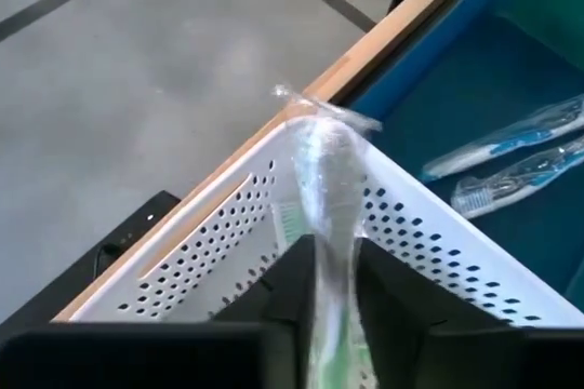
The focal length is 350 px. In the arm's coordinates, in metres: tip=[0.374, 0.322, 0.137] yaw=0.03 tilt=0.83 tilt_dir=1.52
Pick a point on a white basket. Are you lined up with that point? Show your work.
White basket: at (213, 265)
Where the gripper would land, going straight down: (336, 258)
Offset right in the image ≈ -0.053 m
Offset up in the image ≈ 0.022 m
Image right, in the arm's axes = (cos(yaw), sin(yaw)) = (cos(0.03), sin(0.03)) = (1.000, 0.030)
Image up, in the arm's axes = (-sin(yaw), cos(yaw)) = (-0.030, 1.000)
Move = offset right × image right + offset up × image up = -0.053 × (1.000, 0.030) + 0.022 × (-0.030, 1.000) = (-0.054, 0.020) m
Target = tip + move = (0.374, 0.322) + (-0.054, 0.020) = (0.320, 0.342) m
Length of the move = √((-0.054)² + 0.020²) = 0.058 m
Lined up (within 0.02 m)? 0.058 ≥ 0.02, so no
